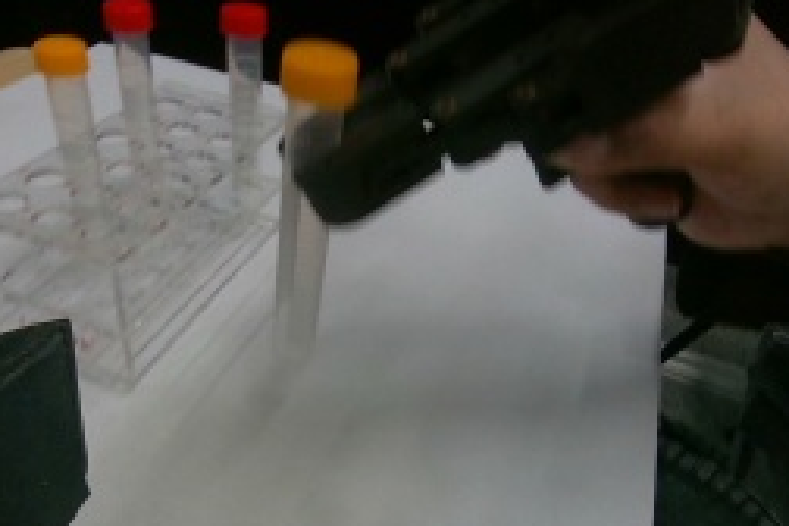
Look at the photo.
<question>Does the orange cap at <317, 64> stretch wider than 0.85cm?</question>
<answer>yep</answer>
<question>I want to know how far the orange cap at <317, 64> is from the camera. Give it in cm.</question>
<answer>18.1cm</answer>
